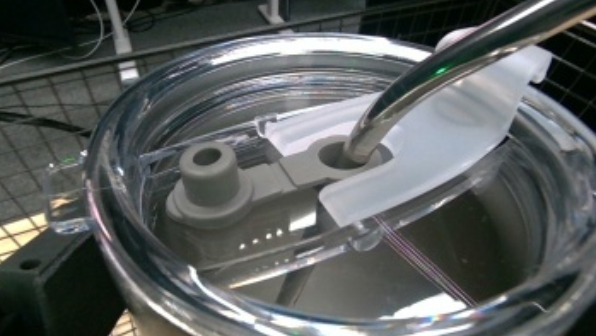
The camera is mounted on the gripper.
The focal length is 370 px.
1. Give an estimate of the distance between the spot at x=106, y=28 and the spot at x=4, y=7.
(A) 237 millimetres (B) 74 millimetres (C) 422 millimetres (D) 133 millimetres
(C)
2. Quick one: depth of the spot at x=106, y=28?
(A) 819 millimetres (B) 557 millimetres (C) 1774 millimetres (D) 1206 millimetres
(C)
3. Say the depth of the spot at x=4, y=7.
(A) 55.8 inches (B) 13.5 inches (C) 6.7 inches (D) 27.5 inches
(A)
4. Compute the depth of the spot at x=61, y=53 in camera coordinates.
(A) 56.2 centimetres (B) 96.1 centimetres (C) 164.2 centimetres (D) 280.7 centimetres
(C)
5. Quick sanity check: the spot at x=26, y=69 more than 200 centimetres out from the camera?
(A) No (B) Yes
(A)
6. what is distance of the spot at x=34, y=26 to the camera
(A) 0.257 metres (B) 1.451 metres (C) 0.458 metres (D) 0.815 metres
(B)
